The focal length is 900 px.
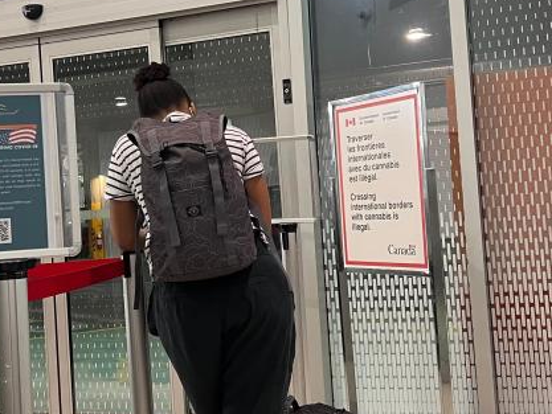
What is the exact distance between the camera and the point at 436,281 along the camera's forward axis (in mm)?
3588

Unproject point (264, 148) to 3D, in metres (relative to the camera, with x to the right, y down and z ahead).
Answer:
(-0.07, -0.32, 4.89)

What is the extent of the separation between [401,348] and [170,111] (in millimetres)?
2296

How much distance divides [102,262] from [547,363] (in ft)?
8.38

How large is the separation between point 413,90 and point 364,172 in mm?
492

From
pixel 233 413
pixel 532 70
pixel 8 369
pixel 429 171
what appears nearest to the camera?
pixel 8 369

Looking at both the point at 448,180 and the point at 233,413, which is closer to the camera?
the point at 233,413

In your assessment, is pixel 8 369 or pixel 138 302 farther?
pixel 138 302

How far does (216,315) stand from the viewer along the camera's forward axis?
2601 mm

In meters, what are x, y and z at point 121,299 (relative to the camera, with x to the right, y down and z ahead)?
(-0.90, 0.54, 5.16)

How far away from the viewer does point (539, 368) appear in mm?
4422

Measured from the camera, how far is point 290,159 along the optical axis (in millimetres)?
4718

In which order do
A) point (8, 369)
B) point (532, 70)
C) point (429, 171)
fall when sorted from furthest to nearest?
1. point (532, 70)
2. point (429, 171)
3. point (8, 369)

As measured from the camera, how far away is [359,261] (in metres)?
3.99

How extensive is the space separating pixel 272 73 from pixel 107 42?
997mm

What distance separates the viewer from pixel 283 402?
9.01 ft

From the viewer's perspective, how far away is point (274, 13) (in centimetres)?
479

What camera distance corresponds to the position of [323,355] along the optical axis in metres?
4.70

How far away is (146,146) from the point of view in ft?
8.55

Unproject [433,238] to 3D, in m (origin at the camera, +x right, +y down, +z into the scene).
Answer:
(0.60, 0.12, 3.57)

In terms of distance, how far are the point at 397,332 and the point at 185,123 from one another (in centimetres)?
233

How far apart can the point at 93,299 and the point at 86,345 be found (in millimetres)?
269

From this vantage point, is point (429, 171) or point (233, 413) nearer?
point (233, 413)
